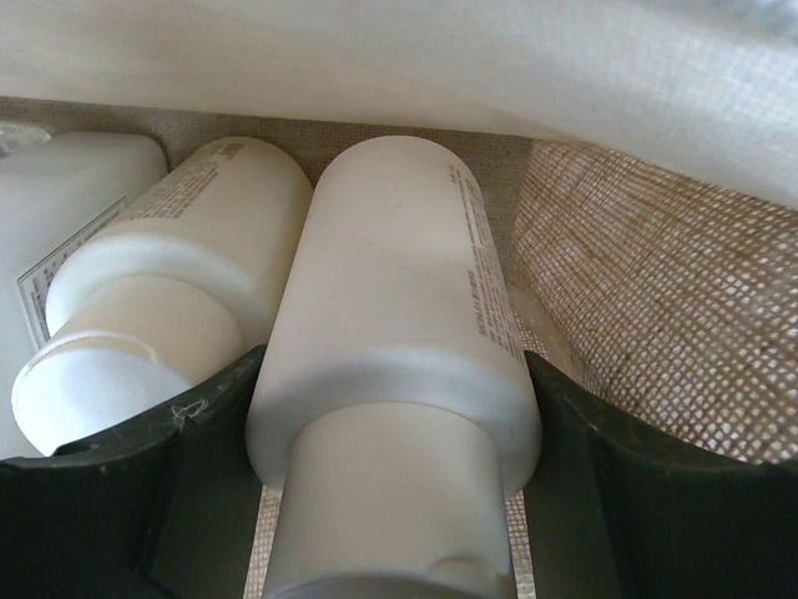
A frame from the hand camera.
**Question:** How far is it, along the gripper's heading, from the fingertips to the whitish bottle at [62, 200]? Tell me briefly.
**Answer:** 0.042m more.

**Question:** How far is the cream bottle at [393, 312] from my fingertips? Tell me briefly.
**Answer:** Distance is 0.049m.

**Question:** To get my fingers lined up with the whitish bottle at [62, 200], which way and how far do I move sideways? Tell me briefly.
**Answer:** Best guess: 0.106m left.

